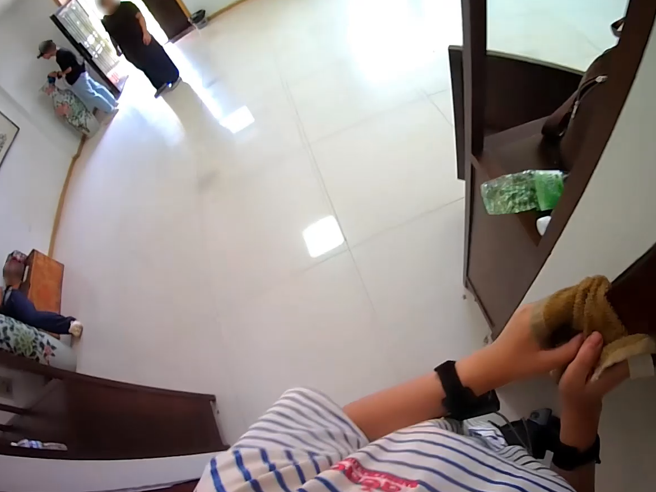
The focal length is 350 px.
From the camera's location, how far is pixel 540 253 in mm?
508

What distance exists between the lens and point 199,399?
4.829 ft

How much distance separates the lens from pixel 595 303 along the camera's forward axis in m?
0.232

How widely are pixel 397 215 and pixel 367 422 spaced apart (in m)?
1.313

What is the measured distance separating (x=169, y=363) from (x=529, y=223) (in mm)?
1871

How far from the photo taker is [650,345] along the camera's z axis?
16.9 centimetres

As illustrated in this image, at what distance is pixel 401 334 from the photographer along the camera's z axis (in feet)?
4.605

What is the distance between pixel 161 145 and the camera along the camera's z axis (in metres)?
3.207

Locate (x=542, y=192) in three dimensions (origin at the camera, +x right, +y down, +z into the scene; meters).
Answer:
(0.374, -0.106, 0.525)

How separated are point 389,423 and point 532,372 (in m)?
0.163

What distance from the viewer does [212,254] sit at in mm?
1961

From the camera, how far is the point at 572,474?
254 mm

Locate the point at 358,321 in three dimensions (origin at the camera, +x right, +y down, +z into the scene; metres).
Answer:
(0.133, 0.332, 1.504)

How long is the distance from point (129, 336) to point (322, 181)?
5.080 ft

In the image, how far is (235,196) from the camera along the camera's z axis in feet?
6.840

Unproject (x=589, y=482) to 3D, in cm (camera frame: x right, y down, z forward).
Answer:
(30.1, 28.1, 24.8)
